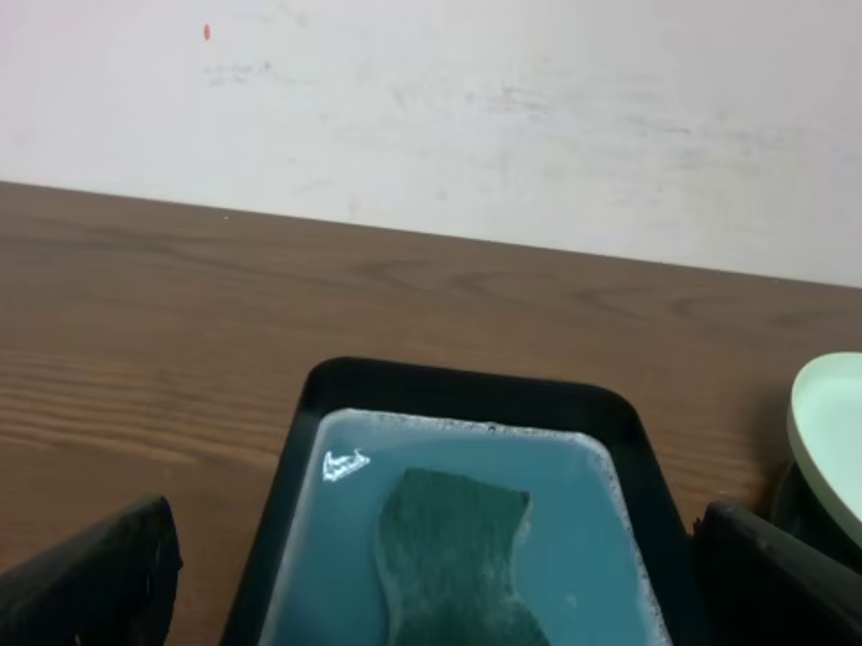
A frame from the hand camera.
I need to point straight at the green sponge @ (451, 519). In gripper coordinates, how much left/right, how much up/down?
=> 0.7 centimeters right / 12.9 centimeters down.
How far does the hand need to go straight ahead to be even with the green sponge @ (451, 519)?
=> About 13.3 centimeters.
